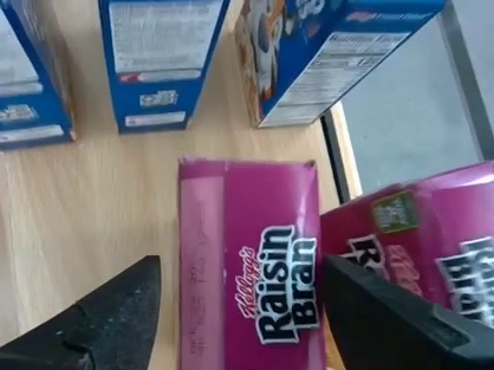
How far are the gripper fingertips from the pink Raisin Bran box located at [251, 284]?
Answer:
Roughly 0.008 m.
